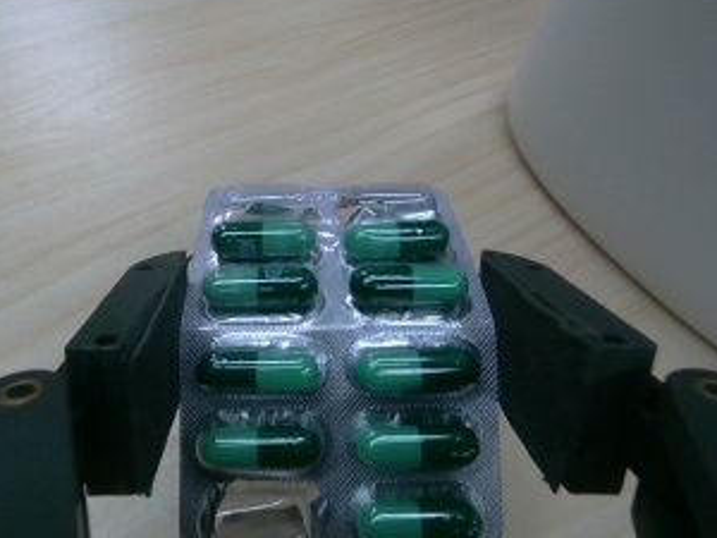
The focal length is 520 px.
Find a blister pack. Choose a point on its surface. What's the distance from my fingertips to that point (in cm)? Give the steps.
Where the fingertips would meet: pixel (336, 285), depth ≈ 11.4 cm
Blister pack: pixel (338, 433), depth ≈ 8.0 cm
Forward = object depth - fingertip depth = 8.0 - 11.4 = -3.4 cm
Right of the fingertips ≈ -0.2 cm
Down from the fingertips ≈ 2.1 cm
Distance = √(forward² + right² + down²) = √((-3.4)² + (-0.2)² + 2.1²) = 4.0 cm
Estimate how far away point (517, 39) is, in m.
0.234
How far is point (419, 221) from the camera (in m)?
0.097
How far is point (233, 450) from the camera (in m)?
0.077
